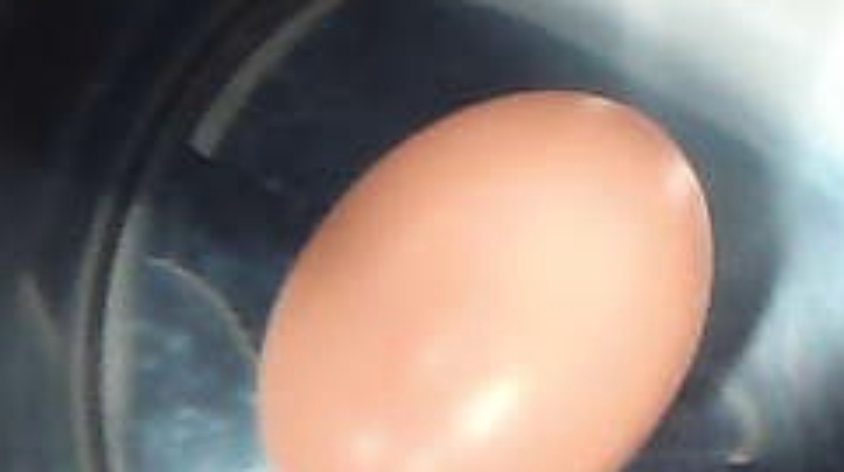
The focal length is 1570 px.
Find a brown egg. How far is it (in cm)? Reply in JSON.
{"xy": [492, 316], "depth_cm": 15.9}
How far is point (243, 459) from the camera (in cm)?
21.4
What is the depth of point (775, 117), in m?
0.23
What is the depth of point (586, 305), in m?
0.16
